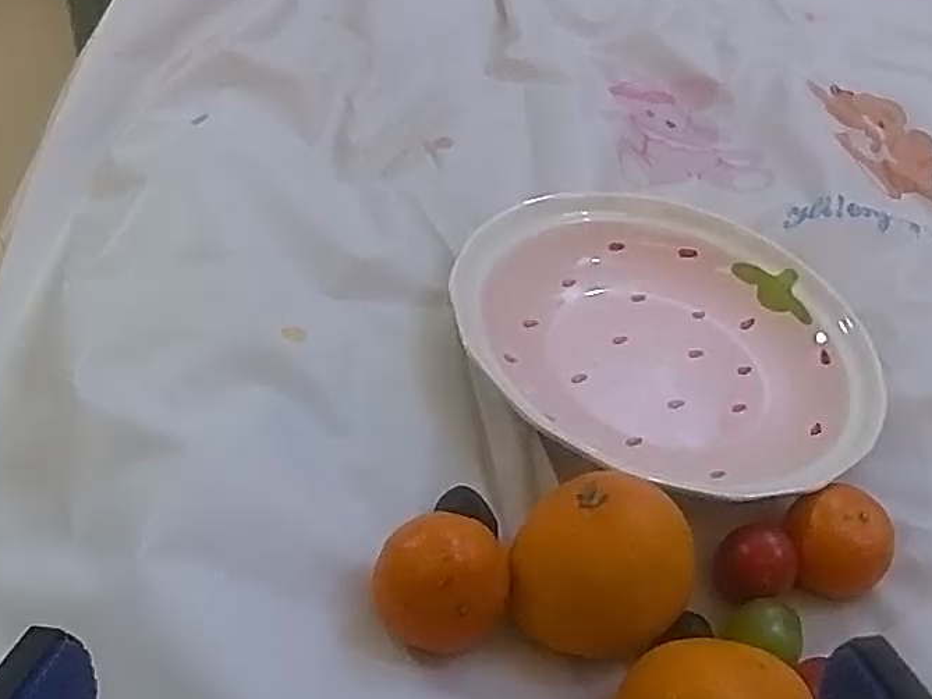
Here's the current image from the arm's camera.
If motion from the small orange at (445, 571)'s position to the big orange at (606, 546)'s position continued one more equal step, would it end up to the left or right of the big orange at (606, 546)?
1: left 2: right
Answer: 2
Does a leftward nudge carry the pink strawberry-patterned plate at (661, 339) away from the centre or toward the centre of the image?
1: away from the centre 2: toward the centre
Answer: 2
If the big orange at (606, 546) and the small orange at (445, 571) are sorted by x with reverse=False, which ends up last, the small orange at (445, 571) or the big orange at (606, 546)?
1: the big orange 2: the small orange
Answer: 1
Is the part of the pink strawberry-patterned plate at (661, 339) lost if only the right half of the frame is kept?
1: yes 2: no
Answer: 2
Would the red tomato at (754, 566) be on the right or left hand side of a person looking over the camera's shoulder?
1: right 2: left
Answer: 1
